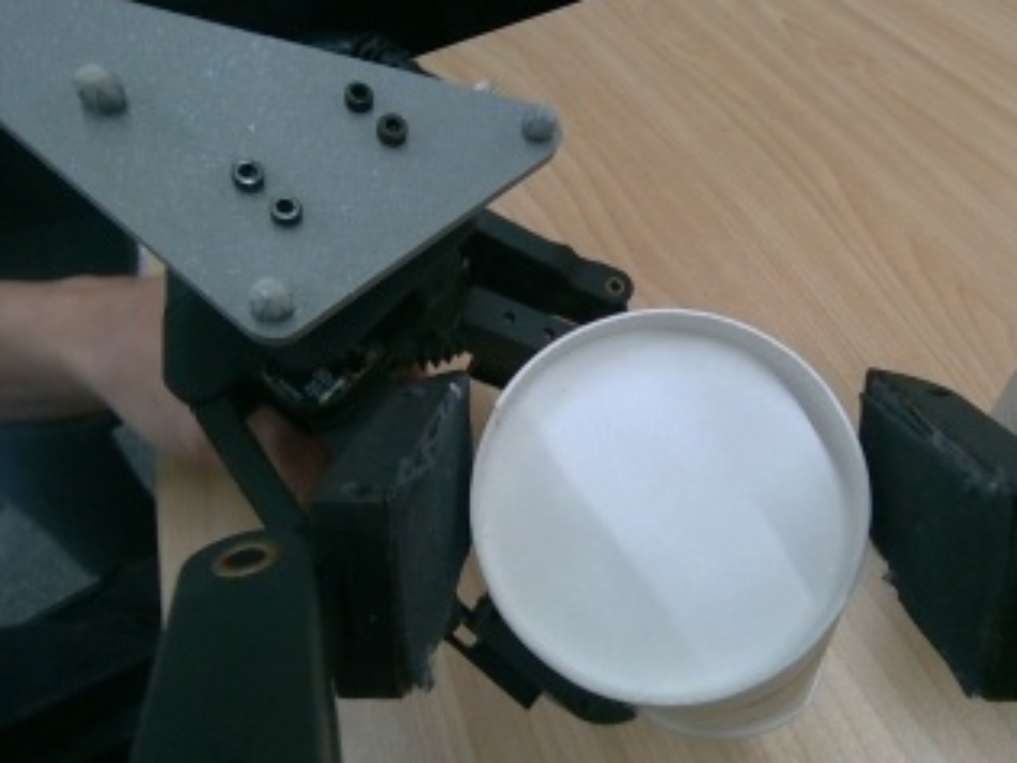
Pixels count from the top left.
depth reading for the white paper cup located at (674, 490):
8.9 centimetres
breadth of the white paper cup located at (674, 490):
4.9 centimetres
